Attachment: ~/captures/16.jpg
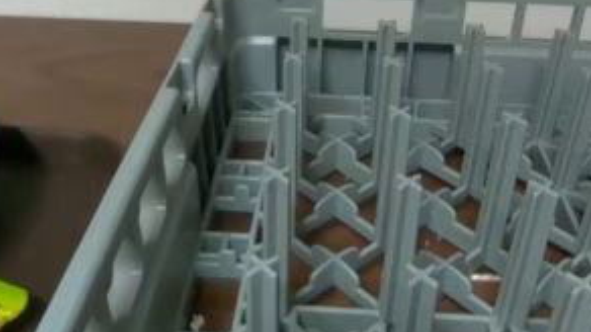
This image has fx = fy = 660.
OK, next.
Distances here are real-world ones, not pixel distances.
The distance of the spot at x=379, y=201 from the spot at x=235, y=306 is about 9.9 cm.
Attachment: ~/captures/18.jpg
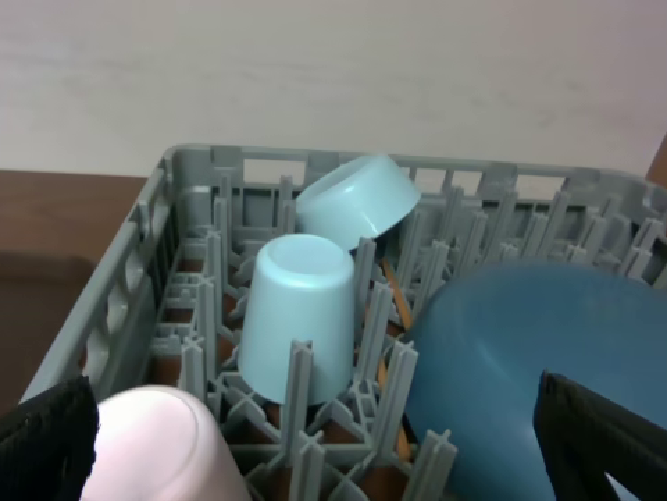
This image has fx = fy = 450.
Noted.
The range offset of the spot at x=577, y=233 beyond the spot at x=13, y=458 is 44.9 cm.
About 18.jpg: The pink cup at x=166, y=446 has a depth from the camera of 15.4 cm.
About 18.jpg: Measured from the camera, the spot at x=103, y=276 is 23.9 cm away.
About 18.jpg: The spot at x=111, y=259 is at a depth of 25.3 cm.
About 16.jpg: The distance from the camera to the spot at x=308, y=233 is 36.4 cm.
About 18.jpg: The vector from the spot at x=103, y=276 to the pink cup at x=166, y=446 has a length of 12.1 cm.
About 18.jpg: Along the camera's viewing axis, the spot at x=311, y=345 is 24.2 cm out.
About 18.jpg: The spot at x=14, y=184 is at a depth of 52.7 cm.
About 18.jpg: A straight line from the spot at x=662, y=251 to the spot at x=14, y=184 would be 71.8 cm long.
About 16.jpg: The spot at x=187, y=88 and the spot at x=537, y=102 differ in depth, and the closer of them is the spot at x=187, y=88.
